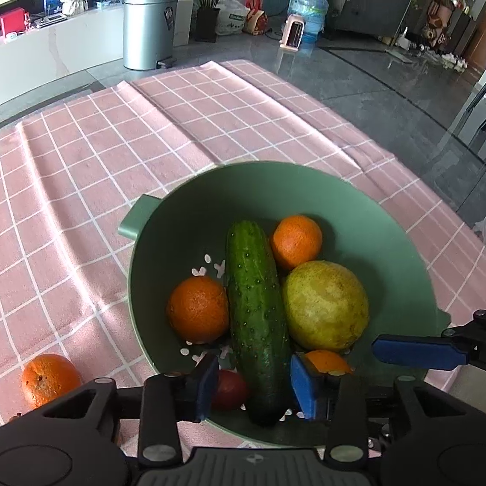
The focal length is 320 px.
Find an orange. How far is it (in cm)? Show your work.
Position in the image: (196, 306)
Opposite edges: (194, 276), (200, 343)
Apparent size = sqrt((200 - 194)**2 + (343 - 276)**2) = 67 px
Actual size ~ 4.5 cm
Distance from the camera = focal length * actual size / apparent size = 320 * 4.5 / 67 = 21.5 cm
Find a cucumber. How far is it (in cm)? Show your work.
Position in the image: (260, 343)
Opposite edges: (230, 327), (285, 318)
Apparent size = sqrt((285 - 230)**2 + (327 - 318)**2) = 56 px
Actual size ~ 3.6 cm
Distance from the camera = focal length * actual size / apparent size = 320 * 3.6 / 56 = 20.6 cm
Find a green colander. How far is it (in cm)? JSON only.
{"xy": [177, 231], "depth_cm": 21.1}
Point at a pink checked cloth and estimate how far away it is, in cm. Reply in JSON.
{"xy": [21, 256], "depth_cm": 23.6}
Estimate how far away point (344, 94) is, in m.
1.42
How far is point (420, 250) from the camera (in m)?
0.33
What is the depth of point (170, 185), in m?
0.31
